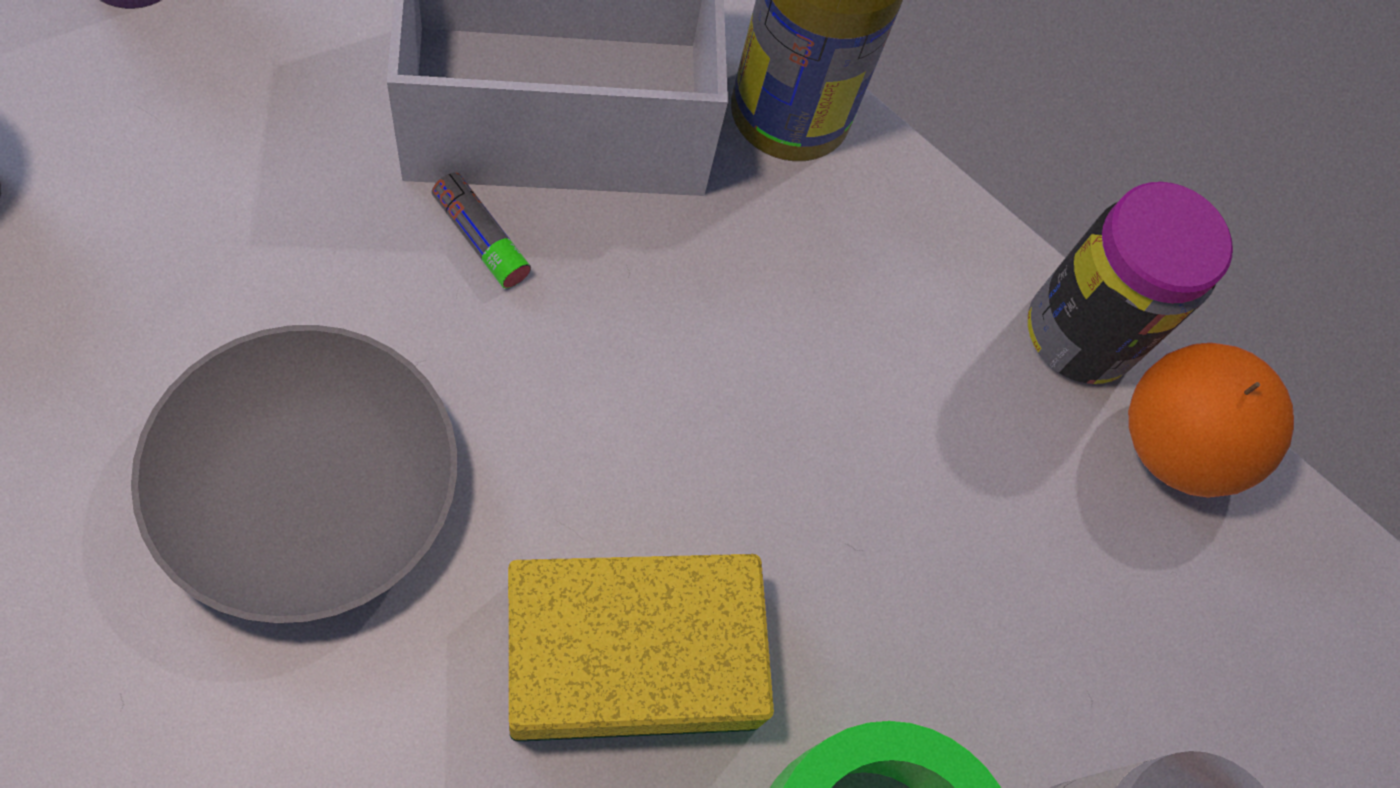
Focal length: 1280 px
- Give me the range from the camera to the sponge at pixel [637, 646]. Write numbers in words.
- five hundred fifty-seven millimetres
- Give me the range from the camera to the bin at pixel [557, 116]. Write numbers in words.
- six hundred twenty-three millimetres
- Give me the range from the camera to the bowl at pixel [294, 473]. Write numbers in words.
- six hundred two millimetres
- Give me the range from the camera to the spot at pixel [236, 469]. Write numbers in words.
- five hundred ninety-nine millimetres
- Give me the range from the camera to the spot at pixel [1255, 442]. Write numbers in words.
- six hundred five millimetres
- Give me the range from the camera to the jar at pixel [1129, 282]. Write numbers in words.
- five hundred ninety-one millimetres
